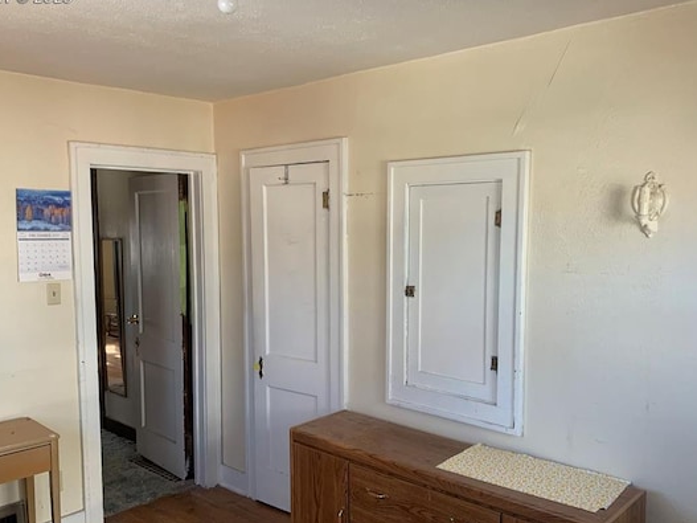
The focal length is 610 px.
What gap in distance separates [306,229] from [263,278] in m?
0.44

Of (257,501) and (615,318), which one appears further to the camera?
(257,501)

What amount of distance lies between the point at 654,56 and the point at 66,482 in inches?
132

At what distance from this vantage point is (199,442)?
3.88 m

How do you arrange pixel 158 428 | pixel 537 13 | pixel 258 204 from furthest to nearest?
pixel 158 428, pixel 258 204, pixel 537 13

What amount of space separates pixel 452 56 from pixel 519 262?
0.95m

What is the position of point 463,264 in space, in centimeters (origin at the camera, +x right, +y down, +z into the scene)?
(50, 1, 268)

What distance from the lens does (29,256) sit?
9.80 feet

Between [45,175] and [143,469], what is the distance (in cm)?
220

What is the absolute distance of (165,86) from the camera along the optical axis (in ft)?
10.8

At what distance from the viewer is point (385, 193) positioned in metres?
2.95

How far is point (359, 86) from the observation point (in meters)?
3.03

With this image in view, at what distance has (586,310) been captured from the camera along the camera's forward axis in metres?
2.36

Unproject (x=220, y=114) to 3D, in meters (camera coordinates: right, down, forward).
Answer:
(-0.80, -0.91, 3.75)

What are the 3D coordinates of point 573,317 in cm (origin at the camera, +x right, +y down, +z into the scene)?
(88, 22, 239)

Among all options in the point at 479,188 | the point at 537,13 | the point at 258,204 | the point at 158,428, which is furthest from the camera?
the point at 158,428

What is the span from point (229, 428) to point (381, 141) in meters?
2.09

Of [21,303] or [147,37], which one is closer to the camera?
[147,37]

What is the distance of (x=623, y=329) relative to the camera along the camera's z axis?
2278 mm

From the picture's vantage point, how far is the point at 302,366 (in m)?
3.35

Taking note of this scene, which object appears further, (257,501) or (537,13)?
(257,501)

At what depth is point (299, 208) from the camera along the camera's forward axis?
333 centimetres

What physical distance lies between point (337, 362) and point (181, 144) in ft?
5.32
